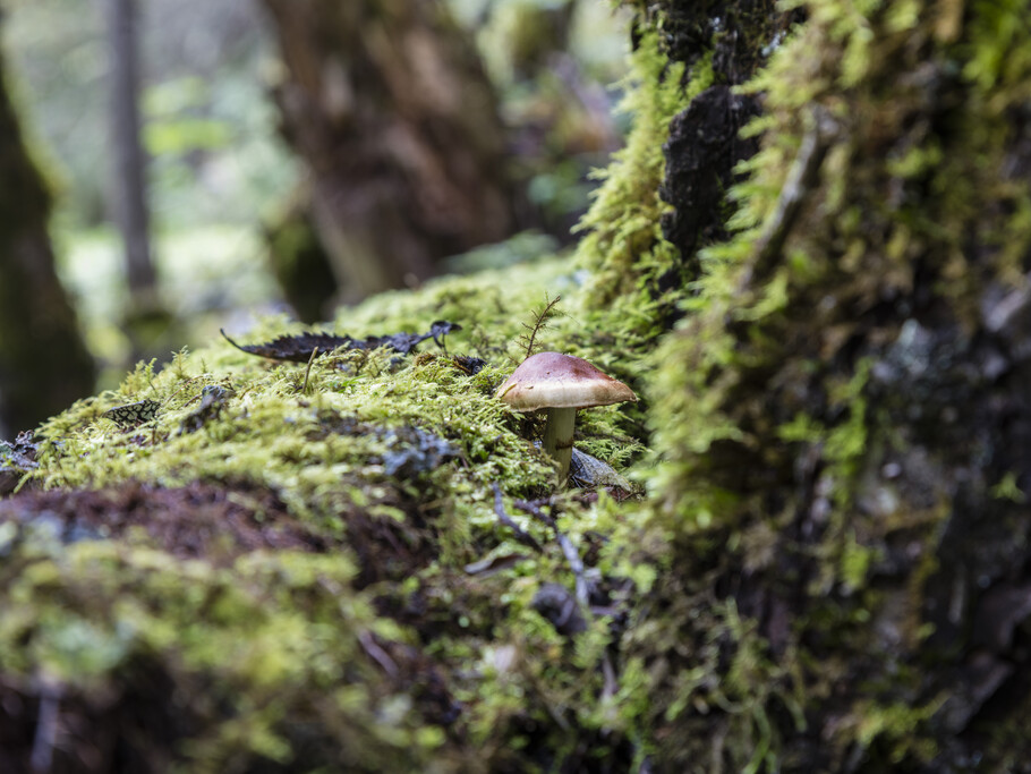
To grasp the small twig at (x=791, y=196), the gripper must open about 0.005 m.
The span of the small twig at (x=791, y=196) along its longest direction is 0.043 m.
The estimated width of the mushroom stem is 0.008 m.
